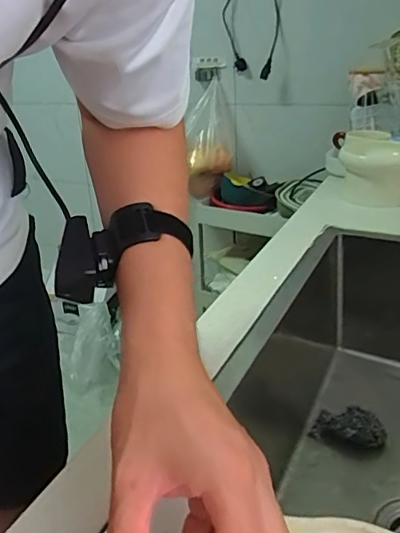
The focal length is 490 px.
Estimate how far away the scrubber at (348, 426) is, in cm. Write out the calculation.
Endpoints: (315, 418), (386, 442)
Real span ≈ 10.1 cm
Span in pixels = √((386 - 315)² + (442 - 418)²) = 75 px
Distance from the camera = focal length · real span / span in pixels = 490 · 10.1 / 75 = 66.0 cm
